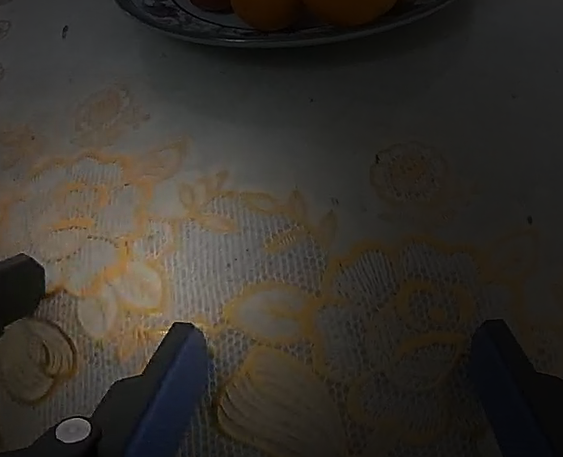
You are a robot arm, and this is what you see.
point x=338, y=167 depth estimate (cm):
16
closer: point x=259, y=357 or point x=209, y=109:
point x=259, y=357
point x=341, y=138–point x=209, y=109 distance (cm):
5
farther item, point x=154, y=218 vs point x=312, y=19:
point x=312, y=19
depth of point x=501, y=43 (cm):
18
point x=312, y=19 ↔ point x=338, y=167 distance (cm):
6
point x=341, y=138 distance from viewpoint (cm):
16
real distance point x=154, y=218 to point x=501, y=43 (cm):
15
